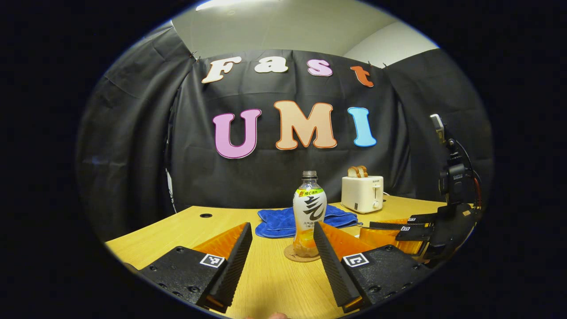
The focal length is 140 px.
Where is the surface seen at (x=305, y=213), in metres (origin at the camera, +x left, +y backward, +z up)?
(-0.036, -0.210, -0.093)

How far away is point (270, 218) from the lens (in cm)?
39.5

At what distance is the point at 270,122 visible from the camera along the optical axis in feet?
2.339

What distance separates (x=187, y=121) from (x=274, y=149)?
505 millimetres

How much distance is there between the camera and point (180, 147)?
56.7 centimetres

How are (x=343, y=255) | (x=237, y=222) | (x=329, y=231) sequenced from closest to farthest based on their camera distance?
(x=343, y=255) → (x=329, y=231) → (x=237, y=222)

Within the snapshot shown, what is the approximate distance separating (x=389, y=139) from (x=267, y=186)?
0.877 m

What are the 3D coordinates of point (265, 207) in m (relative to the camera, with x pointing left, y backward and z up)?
(0.088, -0.675, -0.261)

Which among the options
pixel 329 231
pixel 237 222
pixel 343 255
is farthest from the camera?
pixel 237 222

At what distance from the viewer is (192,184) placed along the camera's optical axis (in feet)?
1.952

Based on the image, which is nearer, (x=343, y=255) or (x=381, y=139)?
(x=343, y=255)

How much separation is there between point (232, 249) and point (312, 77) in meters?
1.055

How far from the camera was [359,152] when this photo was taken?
78.1 cm

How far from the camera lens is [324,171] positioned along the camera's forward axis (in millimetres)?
738

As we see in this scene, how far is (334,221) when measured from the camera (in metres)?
0.351

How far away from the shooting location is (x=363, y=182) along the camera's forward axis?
0.455 m

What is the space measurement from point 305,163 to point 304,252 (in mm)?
556

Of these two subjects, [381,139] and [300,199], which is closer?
[300,199]

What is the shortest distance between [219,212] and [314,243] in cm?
45.6

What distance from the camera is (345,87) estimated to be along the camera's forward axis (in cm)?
84.6

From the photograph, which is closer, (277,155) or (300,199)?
(300,199)

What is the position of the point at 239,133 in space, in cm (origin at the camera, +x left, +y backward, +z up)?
(22.2, -68.4, 16.4)

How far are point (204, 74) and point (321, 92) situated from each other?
81.0 centimetres
